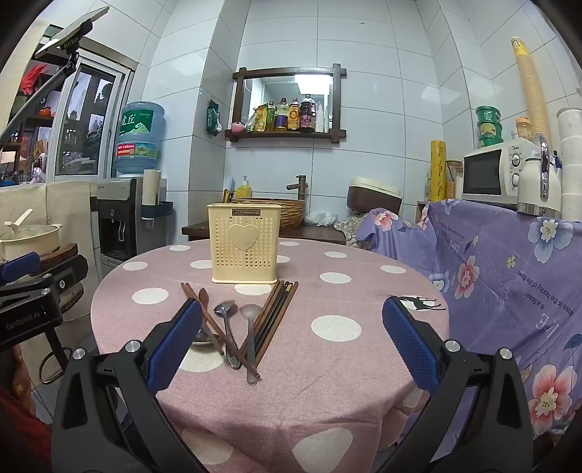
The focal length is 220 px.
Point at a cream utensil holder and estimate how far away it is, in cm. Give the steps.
Location: (243, 230)
Edge pixels: (210, 243), (277, 244)
Apparent span = √((277 - 210)² + (244 - 243)²) = 67 px
True span ≈ 12.9 cm
Depth = focal length × true span / apparent span = 220 × 12.9 / 67 = 42.4 cm
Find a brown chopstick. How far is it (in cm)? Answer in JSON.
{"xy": [295, 285], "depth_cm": 43.2}
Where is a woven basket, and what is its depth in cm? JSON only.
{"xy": [291, 209], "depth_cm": 103.9}
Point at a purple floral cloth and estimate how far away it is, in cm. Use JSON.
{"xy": [471, 242], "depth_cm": 62.1}
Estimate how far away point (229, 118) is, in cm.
136.0
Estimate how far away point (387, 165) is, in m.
1.26
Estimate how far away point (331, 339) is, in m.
0.27
